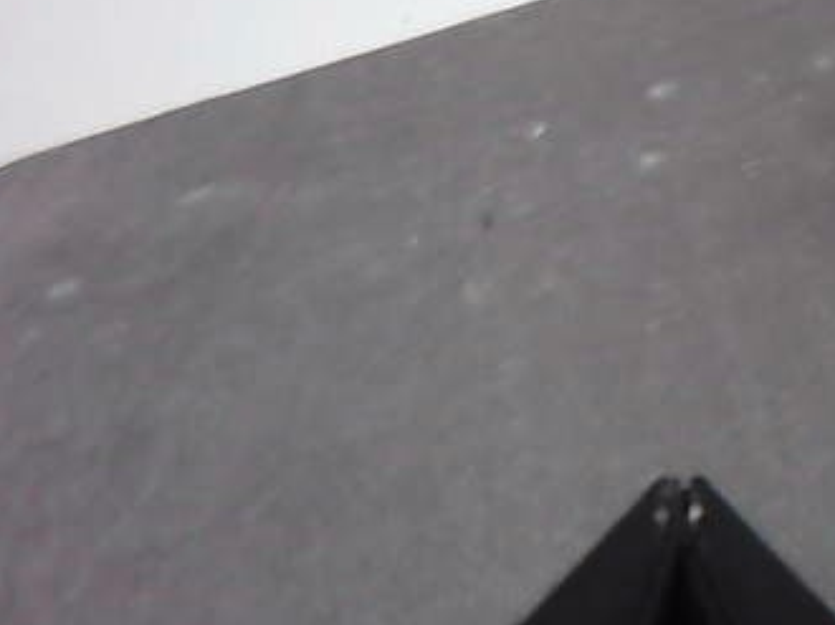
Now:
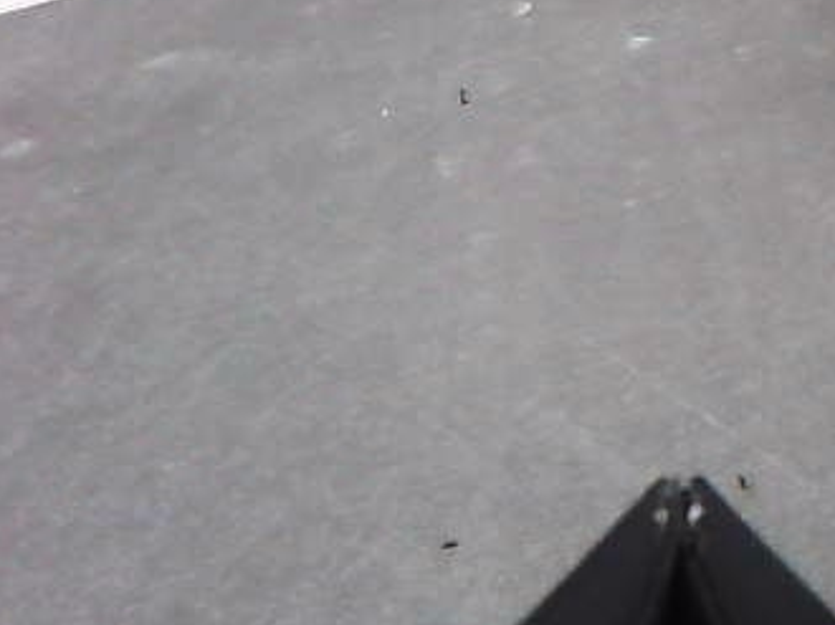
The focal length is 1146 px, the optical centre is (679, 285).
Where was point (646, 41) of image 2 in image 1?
[658, 159]
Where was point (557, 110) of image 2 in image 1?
[577, 232]
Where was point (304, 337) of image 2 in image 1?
[349, 471]
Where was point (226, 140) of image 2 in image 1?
[263, 273]
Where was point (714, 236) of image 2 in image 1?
[734, 356]
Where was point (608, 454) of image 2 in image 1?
hidden
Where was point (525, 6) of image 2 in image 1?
[540, 127]
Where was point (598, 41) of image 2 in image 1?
[612, 161]
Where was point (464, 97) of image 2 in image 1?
[487, 222]
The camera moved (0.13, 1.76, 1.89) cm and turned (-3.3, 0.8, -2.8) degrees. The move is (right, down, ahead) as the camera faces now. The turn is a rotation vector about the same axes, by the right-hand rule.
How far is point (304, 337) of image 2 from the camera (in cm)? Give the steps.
Same point in image 1: (349, 471)
Lens distortion: small
Corrected for the turn = (349, 471) rotated by (3.3, -0.8, 2.8) degrees = (327, 388)
Disparity in y = 388 - 337 = 51 px
Pixels from centre = 388 - 285 = 103 px
Depth = (focal length * move down - pixels from centre * move ahead) / disparity = (1146 * 1.76 - 103 * 1.89) / 51 = (2016.96 - 194.67) / 51 = 1822.29 / 51 = 35.7 cm
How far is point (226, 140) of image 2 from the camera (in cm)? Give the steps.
Same point in image 1: (263, 273)
Lens distortion: small
Corrected for the turn = (263, 273) rotated by (3.3, -0.8, 2.8) degrees = (246, 186)
Disparity in y = 186 - 140 = 46 px
Pixels from centre = 186 - 285 = -99 px
Depth = (focal length * move down - pixels from centre * move ahead) / disparity = (1146 * 1.76 - (-99) * 1.89) / 46 = (2016.96 - (-187.11)) / 46 = 2204.07 / 46 = 47.9 cm
